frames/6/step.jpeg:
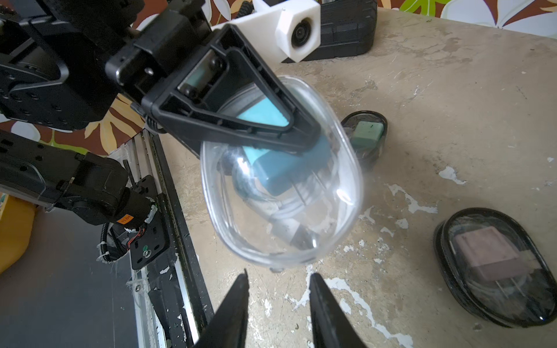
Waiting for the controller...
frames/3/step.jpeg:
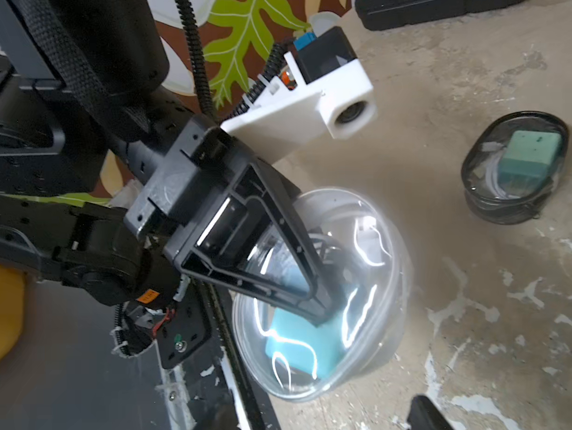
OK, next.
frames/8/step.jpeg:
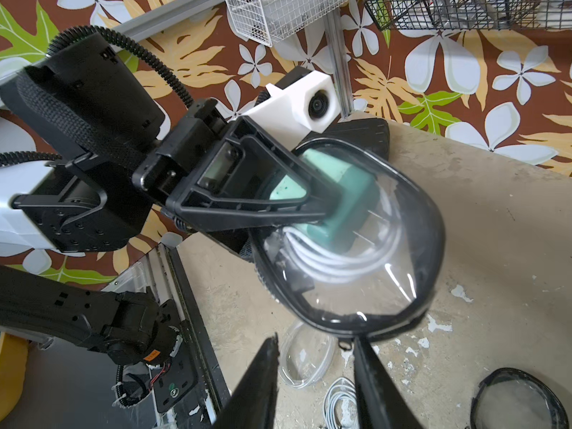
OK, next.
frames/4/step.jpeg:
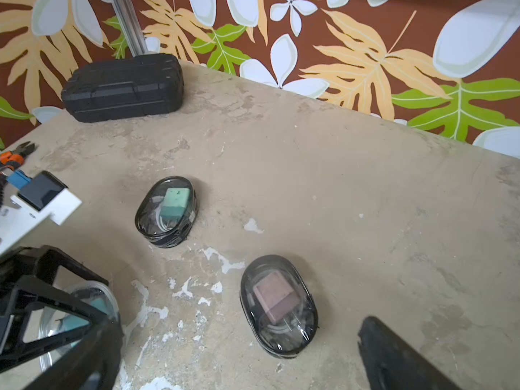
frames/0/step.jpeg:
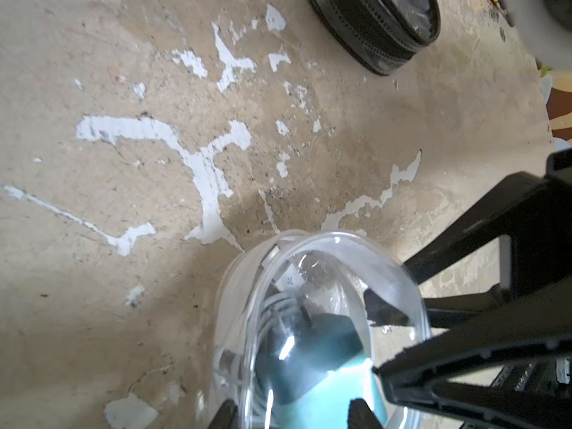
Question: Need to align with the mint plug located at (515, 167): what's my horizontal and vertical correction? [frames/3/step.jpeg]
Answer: Approximately 7.2 in to the right and 0.2 in up.

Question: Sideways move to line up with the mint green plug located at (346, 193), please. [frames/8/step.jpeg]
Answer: It comes to 0.6 in to the right.

